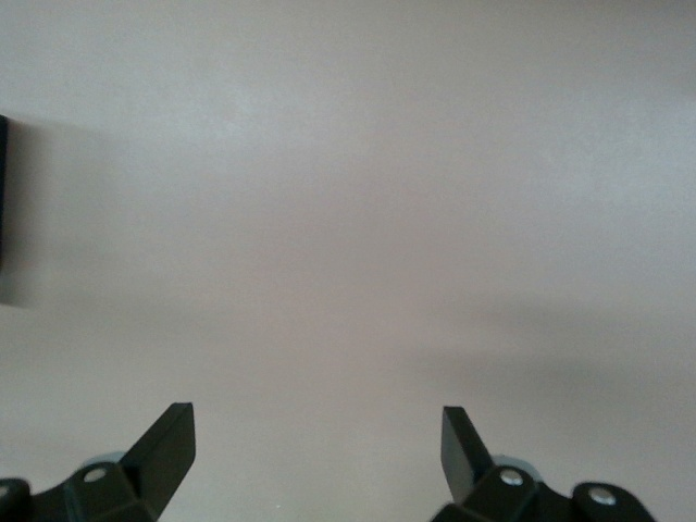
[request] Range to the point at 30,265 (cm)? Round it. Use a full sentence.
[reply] The camera is separated from the point at 30,265 by 58 centimeters.
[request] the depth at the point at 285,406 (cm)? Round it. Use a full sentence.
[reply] Relative to the camera, the point at 285,406 sits at a depth of 59 centimeters.
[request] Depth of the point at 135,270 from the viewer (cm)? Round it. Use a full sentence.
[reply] Looking through the camera, the point at 135,270 is about 57 centimeters away.
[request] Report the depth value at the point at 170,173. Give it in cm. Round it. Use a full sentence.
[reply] Measured from the camera, the point at 170,173 is 54 centimeters away.
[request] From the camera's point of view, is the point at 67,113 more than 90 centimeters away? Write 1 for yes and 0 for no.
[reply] 0
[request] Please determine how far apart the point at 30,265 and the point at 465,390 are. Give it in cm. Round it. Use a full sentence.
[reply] Measured in 3D, the distance from the point at 30,265 to the point at 465,390 is 62 centimeters.
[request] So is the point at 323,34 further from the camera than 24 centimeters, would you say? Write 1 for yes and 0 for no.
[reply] 1
